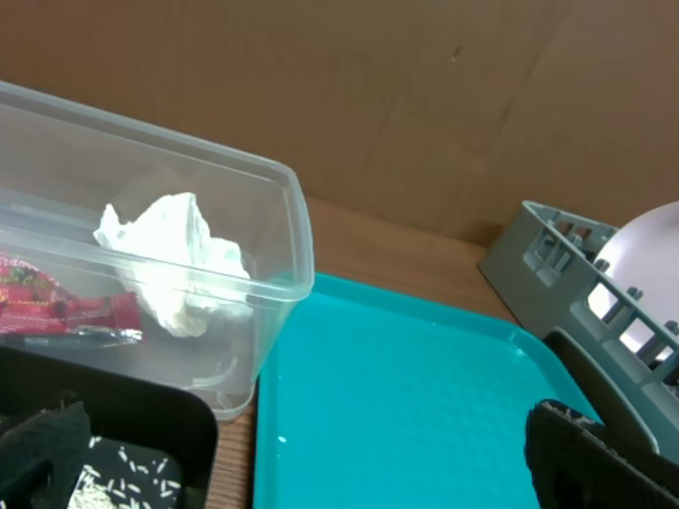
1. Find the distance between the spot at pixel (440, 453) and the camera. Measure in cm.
32.4 cm
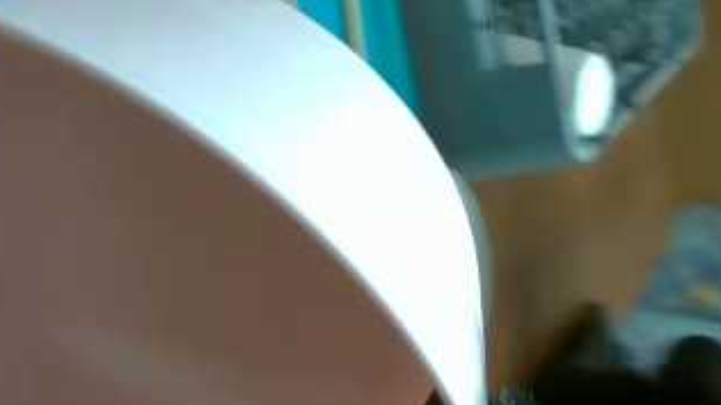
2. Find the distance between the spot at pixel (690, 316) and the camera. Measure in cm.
109.5 cm
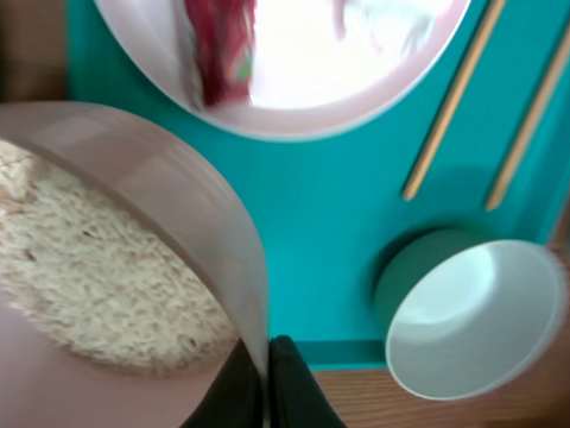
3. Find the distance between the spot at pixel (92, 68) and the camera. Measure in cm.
18.3 cm
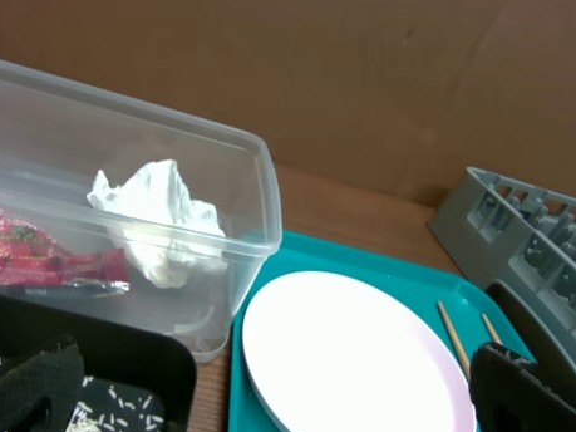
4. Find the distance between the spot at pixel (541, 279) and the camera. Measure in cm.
44.3 cm
